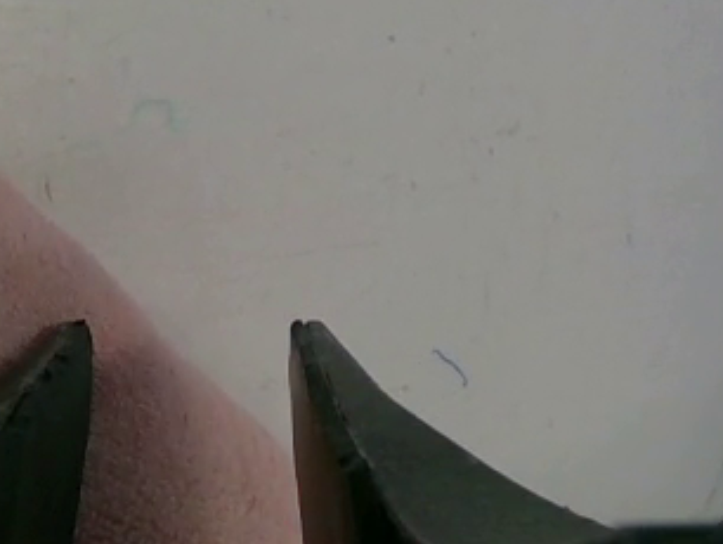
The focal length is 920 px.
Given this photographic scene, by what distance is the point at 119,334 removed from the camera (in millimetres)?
153

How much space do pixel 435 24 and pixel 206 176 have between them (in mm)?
112

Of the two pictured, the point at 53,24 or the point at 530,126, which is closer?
the point at 53,24

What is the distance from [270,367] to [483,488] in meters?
0.184

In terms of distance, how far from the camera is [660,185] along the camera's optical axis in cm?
44.5

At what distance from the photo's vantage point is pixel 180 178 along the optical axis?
0.236 m

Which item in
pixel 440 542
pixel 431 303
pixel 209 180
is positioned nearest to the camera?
pixel 440 542

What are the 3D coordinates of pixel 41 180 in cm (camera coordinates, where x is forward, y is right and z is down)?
(20.5, -7.4, -2.1)

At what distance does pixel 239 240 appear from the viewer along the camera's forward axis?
0.832 feet

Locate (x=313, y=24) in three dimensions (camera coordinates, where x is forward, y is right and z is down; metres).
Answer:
(0.268, -0.014, -0.073)

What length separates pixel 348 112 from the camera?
0.927 feet

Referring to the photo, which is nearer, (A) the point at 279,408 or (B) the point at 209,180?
(B) the point at 209,180

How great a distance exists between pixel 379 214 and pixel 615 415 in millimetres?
184

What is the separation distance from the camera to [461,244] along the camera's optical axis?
33.1 centimetres

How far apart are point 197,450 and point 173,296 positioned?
84 mm

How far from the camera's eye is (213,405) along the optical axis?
165mm

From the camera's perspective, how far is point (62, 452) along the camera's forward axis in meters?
0.116

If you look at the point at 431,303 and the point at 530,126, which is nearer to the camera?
the point at 431,303

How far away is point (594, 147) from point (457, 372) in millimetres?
124

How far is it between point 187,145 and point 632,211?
0.251m

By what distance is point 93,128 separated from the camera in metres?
0.215

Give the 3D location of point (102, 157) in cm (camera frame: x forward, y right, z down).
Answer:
(21.8, -6.3, -2.8)

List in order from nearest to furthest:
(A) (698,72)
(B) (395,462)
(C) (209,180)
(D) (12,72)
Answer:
(B) (395,462), (D) (12,72), (C) (209,180), (A) (698,72)
